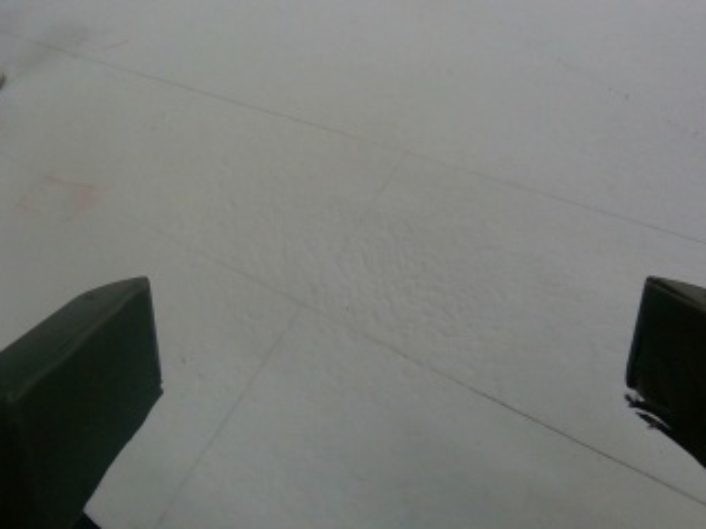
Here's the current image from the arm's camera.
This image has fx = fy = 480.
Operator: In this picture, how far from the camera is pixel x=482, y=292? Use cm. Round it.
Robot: 19 centimetres
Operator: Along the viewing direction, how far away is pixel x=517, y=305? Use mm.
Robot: 188 millimetres
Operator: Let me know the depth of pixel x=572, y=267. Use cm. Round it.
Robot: 19 centimetres
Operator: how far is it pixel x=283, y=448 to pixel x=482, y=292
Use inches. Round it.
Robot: 4 inches
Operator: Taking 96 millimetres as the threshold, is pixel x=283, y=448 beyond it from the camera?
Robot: yes
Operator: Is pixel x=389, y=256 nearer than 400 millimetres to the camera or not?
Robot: yes
